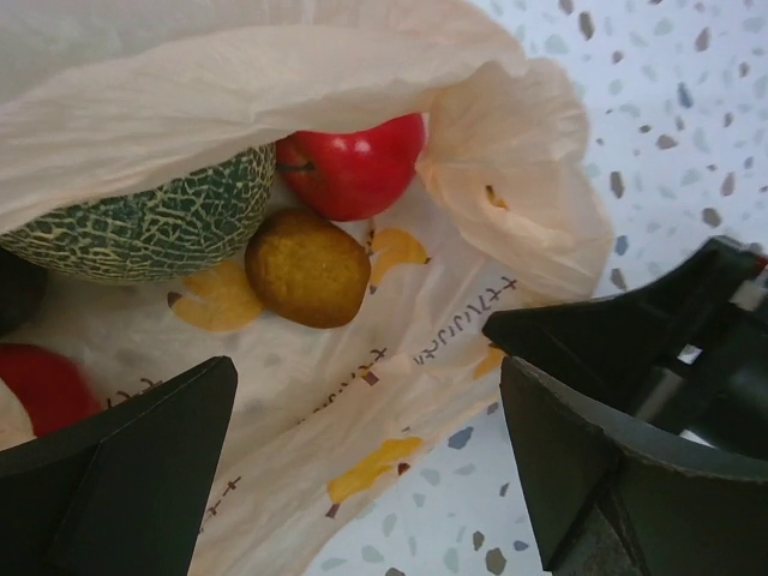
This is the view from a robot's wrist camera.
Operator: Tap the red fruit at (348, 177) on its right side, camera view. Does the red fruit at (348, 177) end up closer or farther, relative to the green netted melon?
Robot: Closer.
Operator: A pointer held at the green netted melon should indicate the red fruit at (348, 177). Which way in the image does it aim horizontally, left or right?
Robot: Right.
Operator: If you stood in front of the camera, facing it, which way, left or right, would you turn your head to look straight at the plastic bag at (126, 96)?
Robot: Right.
